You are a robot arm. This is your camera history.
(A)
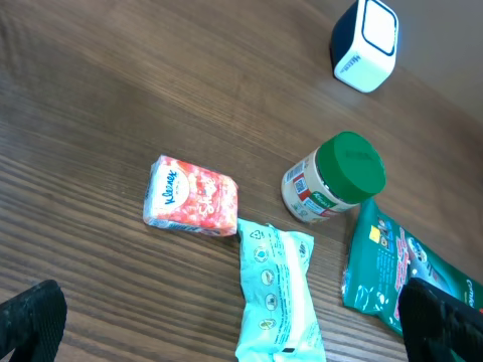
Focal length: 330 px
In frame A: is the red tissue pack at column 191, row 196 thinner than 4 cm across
No

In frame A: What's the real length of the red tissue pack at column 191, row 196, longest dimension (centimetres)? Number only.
7.4

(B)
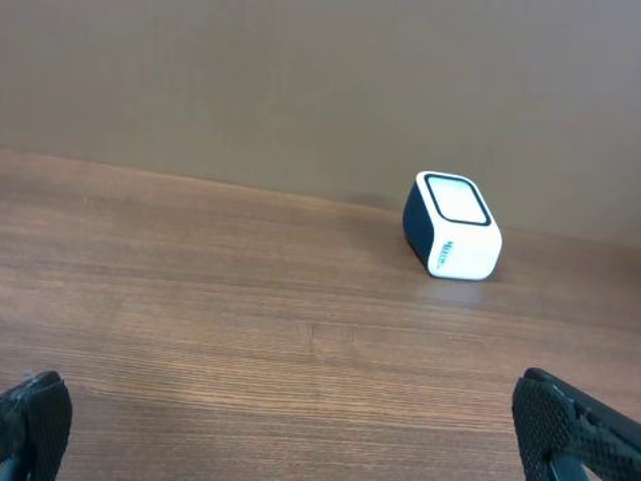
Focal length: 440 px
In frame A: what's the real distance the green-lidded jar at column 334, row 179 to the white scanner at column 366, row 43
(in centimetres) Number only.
30.5

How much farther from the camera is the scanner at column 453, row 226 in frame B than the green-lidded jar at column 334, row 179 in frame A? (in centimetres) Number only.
19.3

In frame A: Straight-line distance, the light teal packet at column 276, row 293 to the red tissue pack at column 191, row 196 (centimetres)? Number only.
9.9

